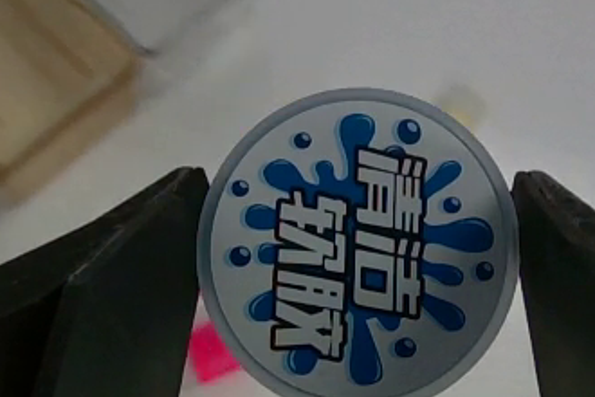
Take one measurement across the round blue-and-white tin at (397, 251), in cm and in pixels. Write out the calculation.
Actual size ~ 5.5 cm
Opposite edges: (199, 251), (516, 251)
Size in the image = 516 - 199 = 317 px
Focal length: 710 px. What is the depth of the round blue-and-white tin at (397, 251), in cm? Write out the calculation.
Depth = focal length * actual size / size in the image = 710 * 5.5 / 317 = 12.3 cm
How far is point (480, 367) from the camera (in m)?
0.366
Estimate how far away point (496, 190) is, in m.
0.126
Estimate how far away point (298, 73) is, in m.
0.391
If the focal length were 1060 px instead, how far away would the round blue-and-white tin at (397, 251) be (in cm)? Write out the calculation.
Depth = focal length * actual size / size in the image = 1060 * 5.5 / 317 = 18.4 cm
